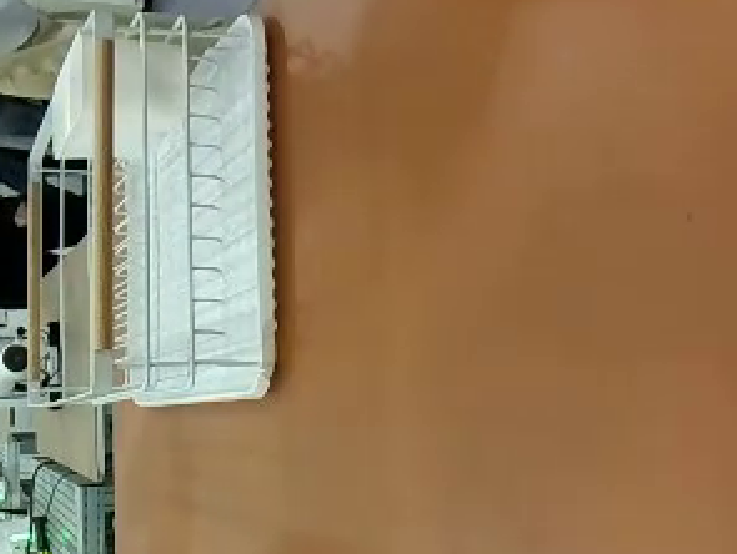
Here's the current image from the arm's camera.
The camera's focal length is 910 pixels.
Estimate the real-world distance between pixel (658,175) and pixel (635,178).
Approximately 1.4 centimetres.
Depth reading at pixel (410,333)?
Approximately 52.7 centimetres.
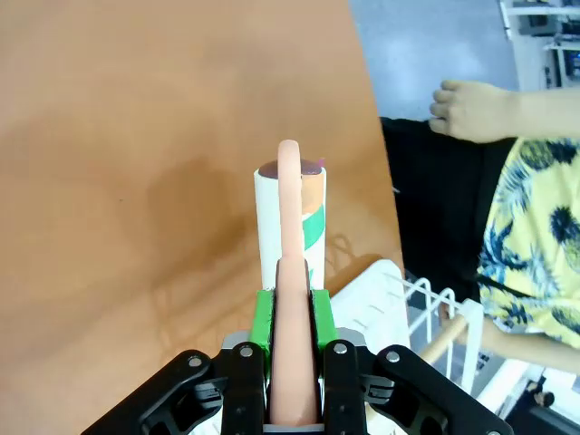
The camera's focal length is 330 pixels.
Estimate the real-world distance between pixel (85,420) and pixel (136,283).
Approximately 15.7 centimetres.
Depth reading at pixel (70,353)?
Approximately 20.7 centimetres.
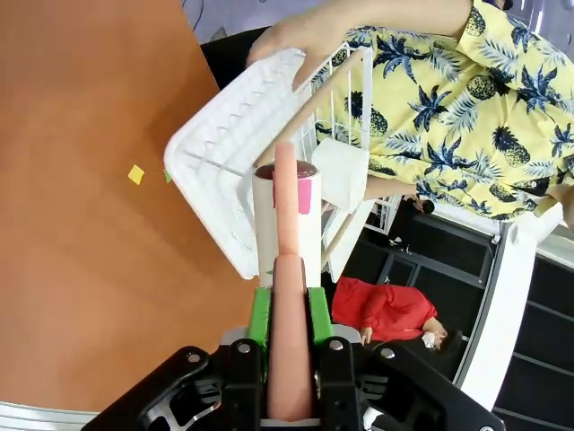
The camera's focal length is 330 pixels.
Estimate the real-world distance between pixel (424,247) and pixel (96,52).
Approximately 538.8 centimetres.
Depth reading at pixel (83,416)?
Approximately 41.8 centimetres.
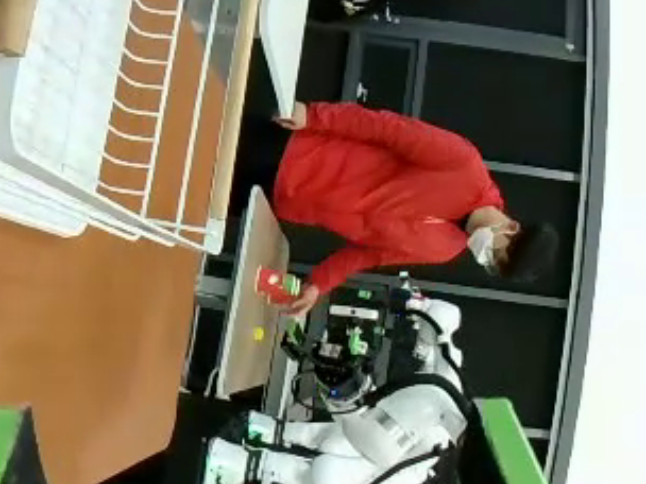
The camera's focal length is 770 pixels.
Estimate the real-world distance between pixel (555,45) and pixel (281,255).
Approximately 336.6 centimetres.
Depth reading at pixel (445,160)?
Approximately 263.9 centimetres.
